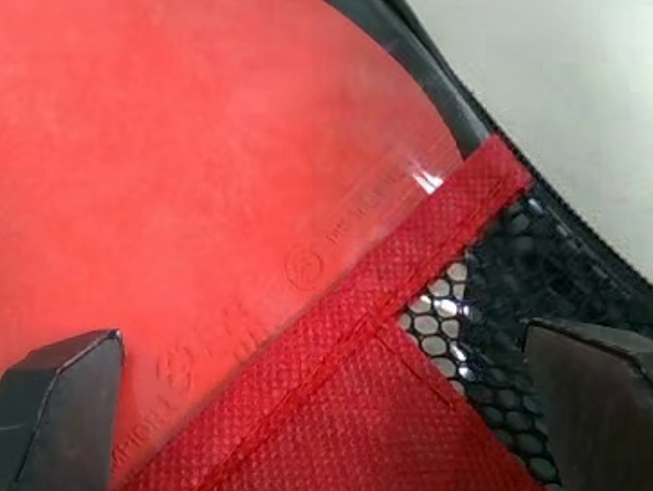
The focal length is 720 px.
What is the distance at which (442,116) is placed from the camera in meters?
0.140

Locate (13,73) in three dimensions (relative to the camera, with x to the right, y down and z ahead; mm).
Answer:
(-55, -30, 120)

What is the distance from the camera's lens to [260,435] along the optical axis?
4.07 inches

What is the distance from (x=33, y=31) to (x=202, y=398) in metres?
0.074

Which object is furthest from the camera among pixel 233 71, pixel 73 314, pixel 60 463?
pixel 233 71

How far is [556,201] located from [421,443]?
53mm

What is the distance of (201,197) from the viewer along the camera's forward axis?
12.1 cm

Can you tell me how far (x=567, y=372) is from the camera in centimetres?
9.8

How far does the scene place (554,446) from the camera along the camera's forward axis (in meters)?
0.104

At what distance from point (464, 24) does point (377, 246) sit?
0.086 metres

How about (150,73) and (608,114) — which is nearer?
(150,73)

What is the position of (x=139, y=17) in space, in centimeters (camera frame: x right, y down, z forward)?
(-3.6, -4.4, 13.5)

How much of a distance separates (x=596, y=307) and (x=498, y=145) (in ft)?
0.114

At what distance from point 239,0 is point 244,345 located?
2.88 inches

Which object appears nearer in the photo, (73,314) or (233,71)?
(73,314)

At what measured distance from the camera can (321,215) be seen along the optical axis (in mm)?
125

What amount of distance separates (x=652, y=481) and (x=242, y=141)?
8.5 cm

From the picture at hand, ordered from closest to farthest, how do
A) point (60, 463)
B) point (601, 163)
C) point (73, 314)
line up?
point (60, 463) → point (73, 314) → point (601, 163)

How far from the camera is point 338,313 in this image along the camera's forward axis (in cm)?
11.5

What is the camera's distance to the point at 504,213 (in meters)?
0.129

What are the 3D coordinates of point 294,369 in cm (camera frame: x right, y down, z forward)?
(-0.5, 1.9, 10.9)

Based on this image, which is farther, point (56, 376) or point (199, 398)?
point (199, 398)

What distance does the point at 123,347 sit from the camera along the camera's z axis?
0.104 metres
